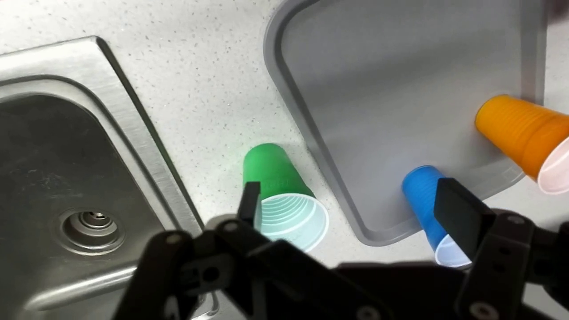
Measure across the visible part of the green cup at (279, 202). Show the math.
True size ≈ 13.1 cm
Endpoints: (246, 155), (311, 248)
Size in the image = √((311 − 246)² + (248 − 155)²) = 113 px
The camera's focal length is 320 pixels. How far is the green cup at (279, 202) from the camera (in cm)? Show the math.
Distance = focal length × true size / size in the image = 320 × 13.1 / 113 = 37.1 cm
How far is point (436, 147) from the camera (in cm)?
45.7
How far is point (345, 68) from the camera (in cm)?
36.3
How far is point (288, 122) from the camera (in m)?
0.388
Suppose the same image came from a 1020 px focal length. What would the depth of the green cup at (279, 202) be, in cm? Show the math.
Distance = focal length × true size / size in the image = 1020 × 13.1 / 113 = 118.2 cm
